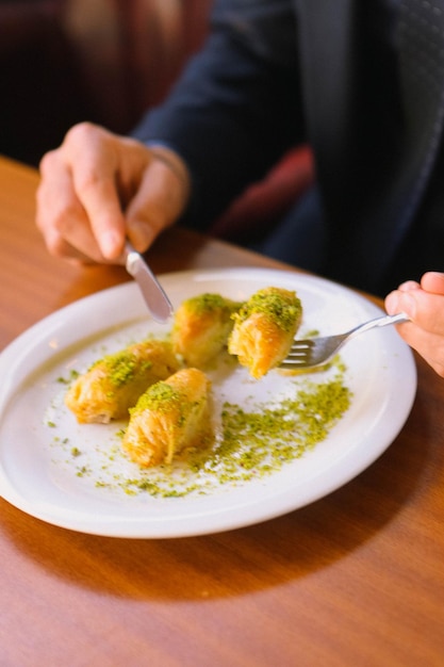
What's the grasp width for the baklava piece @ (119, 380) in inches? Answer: 1.4 in
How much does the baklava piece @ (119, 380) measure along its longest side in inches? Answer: 2.8 in
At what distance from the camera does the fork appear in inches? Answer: 29.5 in
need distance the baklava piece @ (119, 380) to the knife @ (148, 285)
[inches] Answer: 4.3 in
